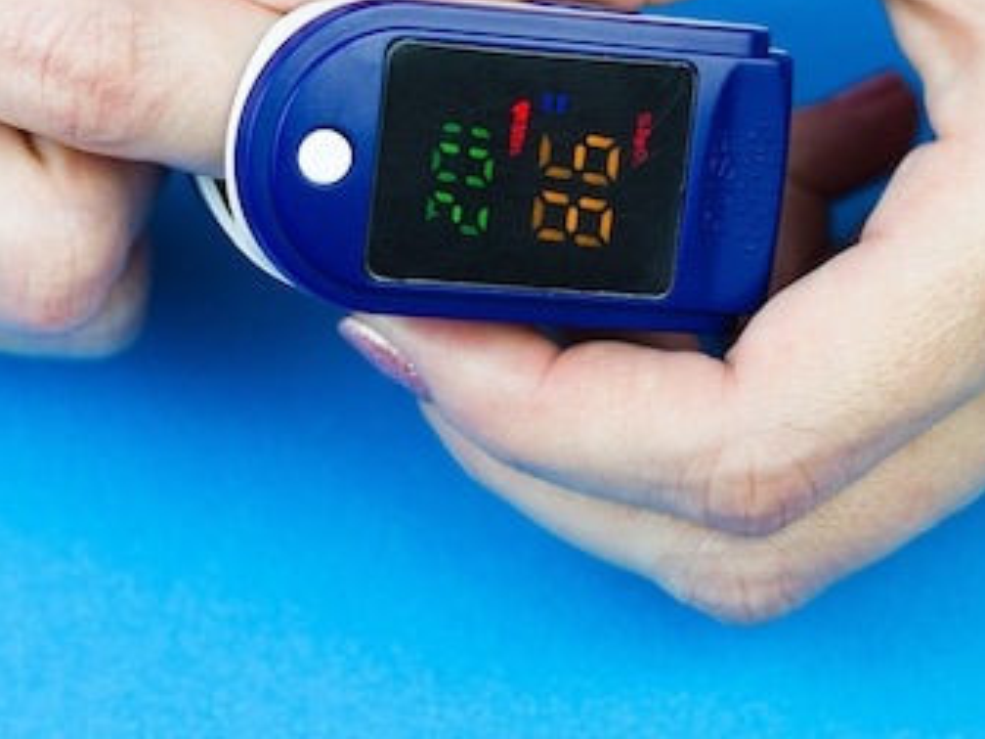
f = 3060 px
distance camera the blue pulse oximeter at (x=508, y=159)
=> 32.3 cm
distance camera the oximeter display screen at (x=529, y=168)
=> 32.4 cm
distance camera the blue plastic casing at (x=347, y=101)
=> 32.1 cm
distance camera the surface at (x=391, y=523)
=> 39.6 cm
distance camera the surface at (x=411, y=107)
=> 32.2 cm
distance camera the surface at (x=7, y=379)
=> 40.2 cm
